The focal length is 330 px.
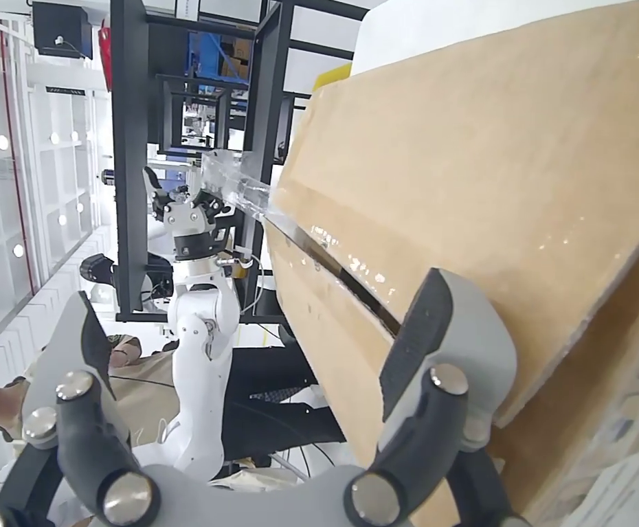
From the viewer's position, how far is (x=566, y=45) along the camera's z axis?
0.105 m

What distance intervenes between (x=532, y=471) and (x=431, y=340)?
0.237 feet

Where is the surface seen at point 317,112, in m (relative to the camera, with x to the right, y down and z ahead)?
(-0.003, -0.124, 0.276)

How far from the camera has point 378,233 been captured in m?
0.164

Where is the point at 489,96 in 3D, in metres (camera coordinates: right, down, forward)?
(0.060, -0.059, 0.123)

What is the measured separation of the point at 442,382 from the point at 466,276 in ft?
0.164

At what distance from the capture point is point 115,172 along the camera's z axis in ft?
2.223

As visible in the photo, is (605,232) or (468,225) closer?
(605,232)

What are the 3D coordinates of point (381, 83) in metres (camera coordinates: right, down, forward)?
(0.035, -0.101, 0.190)

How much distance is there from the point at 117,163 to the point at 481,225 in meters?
0.772

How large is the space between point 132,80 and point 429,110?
2.632 ft

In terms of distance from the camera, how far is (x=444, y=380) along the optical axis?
7.7cm

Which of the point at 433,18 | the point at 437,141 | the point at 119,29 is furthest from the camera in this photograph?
the point at 119,29

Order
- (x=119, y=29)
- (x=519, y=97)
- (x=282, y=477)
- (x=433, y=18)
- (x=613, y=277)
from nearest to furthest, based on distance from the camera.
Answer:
(x=613, y=277) < (x=519, y=97) < (x=433, y=18) < (x=119, y=29) < (x=282, y=477)

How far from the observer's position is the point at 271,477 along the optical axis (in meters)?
1.269

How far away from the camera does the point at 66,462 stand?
0.186 ft

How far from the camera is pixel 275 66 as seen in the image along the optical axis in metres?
0.687

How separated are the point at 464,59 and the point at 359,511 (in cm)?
15.4

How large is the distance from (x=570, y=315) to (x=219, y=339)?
1.494 feet

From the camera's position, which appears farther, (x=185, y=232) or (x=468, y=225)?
(x=185, y=232)

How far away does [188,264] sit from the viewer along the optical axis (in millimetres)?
471

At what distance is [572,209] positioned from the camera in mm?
94
